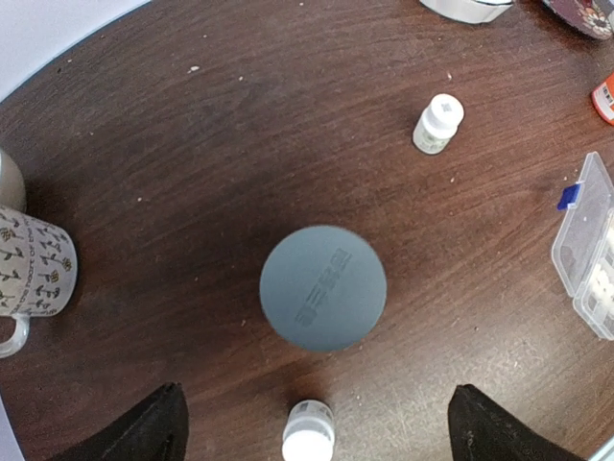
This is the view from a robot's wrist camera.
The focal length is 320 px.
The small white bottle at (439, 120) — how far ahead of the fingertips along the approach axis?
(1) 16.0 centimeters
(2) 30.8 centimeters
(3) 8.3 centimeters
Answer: 1
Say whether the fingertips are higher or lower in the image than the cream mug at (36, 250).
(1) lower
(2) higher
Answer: 1
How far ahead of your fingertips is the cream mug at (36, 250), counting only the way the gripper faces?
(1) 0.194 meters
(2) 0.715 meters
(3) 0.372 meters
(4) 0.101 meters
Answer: 4
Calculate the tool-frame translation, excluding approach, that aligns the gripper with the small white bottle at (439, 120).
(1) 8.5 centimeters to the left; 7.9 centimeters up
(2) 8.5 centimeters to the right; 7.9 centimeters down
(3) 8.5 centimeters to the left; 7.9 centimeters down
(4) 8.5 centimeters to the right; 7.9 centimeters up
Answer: 4
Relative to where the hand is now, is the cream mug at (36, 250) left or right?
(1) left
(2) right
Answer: 1
